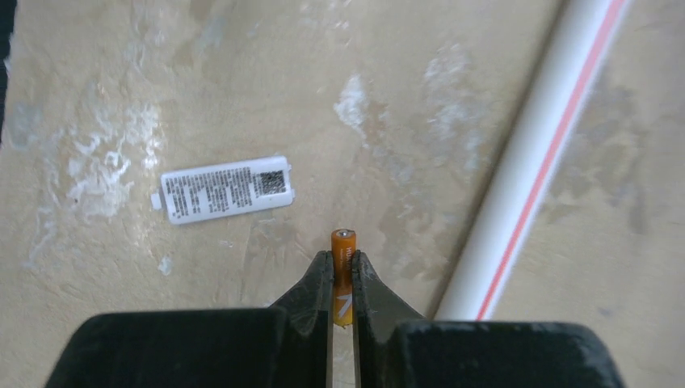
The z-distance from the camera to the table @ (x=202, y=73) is 153 millimeters.
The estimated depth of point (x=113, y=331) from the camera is 33 millimeters.
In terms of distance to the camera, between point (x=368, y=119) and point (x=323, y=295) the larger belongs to point (x=368, y=119).
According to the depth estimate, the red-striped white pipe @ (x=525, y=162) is 167 millimeters from the camera.
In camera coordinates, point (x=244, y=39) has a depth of 154 millimeters.
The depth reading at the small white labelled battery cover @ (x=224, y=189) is 160 millimeters.
